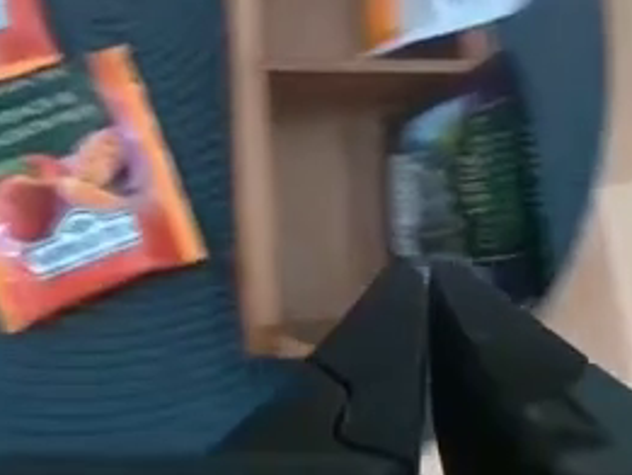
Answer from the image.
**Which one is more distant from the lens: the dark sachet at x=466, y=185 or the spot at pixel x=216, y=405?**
the spot at pixel x=216, y=405

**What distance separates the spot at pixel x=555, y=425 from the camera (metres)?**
0.065 metres

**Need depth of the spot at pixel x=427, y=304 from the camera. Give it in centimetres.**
9.4 centimetres

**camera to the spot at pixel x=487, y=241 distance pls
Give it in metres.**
0.214 metres

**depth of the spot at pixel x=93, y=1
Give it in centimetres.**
26.9 centimetres

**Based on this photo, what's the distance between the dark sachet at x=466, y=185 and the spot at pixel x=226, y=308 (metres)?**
0.091 metres

